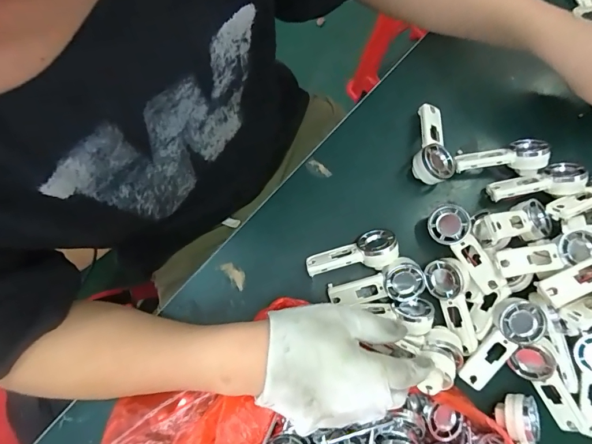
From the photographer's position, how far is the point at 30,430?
591 mm

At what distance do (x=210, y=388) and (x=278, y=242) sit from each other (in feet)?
0.537

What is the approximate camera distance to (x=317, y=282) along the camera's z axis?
395 millimetres

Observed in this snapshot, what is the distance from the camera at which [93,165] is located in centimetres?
32.3

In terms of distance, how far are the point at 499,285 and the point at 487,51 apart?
0.280 m

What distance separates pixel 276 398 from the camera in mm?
281

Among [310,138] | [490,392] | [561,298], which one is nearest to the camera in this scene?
[561,298]

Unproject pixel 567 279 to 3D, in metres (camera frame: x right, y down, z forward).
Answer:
(0.235, 0.050, 0.327)

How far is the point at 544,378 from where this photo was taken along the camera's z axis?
35.0 cm

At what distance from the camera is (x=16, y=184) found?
0.839ft

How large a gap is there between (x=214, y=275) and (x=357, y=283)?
150 mm

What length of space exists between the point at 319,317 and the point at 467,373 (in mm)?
166

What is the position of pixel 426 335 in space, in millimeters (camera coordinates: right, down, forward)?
(123, 107, 356)

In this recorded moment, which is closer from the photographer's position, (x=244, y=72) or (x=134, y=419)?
(x=134, y=419)

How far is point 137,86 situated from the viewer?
0.304 meters

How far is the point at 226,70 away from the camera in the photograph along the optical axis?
0.387 metres

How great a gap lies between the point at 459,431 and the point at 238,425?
0.205 metres

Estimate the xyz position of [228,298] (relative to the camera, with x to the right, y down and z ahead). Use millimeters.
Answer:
(-71, 80, 395)

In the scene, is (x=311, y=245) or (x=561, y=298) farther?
(x=311, y=245)

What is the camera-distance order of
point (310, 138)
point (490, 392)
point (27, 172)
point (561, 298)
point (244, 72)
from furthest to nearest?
point (310, 138), point (244, 72), point (490, 392), point (561, 298), point (27, 172)

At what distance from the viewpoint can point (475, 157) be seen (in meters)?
0.402

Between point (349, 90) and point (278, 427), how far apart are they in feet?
3.869

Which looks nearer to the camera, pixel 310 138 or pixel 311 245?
pixel 311 245
